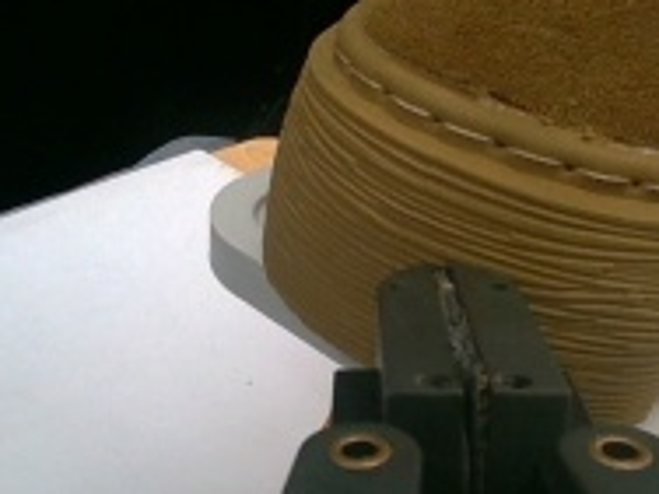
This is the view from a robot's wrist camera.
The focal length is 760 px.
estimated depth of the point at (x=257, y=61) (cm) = 149.7
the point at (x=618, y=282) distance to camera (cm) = 10.8
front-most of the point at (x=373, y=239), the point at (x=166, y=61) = point at (x=373, y=239)
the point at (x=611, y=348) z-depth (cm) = 10.0
